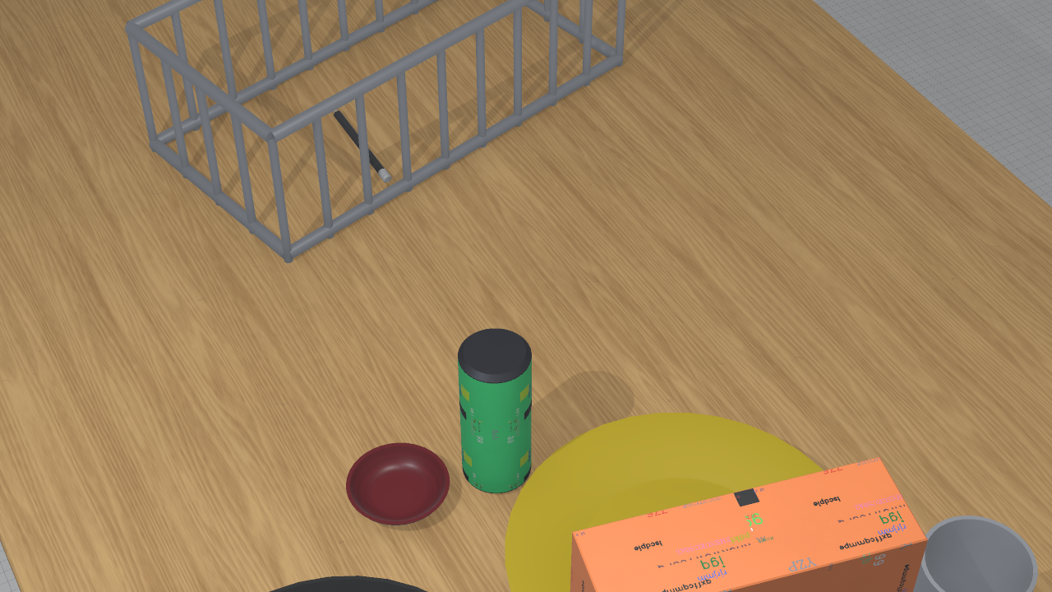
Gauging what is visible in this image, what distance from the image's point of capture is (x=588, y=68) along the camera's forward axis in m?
1.60

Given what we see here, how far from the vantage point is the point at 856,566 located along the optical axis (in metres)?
0.88

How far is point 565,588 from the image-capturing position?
46.75 inches

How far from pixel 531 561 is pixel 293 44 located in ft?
2.23

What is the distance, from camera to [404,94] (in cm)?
142.4

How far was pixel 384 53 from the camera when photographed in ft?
5.40

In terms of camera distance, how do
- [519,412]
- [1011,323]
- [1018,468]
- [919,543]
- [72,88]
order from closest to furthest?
1. [919,543]
2. [519,412]
3. [1018,468]
4. [1011,323]
5. [72,88]

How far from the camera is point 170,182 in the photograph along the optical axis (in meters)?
1.51

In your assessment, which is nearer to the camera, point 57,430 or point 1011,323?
point 57,430

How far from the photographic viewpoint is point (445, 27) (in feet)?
5.51

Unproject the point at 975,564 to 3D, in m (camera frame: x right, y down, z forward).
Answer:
(0.308, 0.184, 1.132)

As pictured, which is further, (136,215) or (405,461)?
(136,215)

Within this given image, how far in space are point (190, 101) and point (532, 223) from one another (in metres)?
0.34

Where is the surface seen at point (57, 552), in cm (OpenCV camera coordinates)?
(-34.6, 18.9, 122.0)

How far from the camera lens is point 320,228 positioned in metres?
1.45

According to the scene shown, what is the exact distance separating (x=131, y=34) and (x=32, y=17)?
30.5cm

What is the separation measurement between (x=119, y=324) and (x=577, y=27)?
0.56m
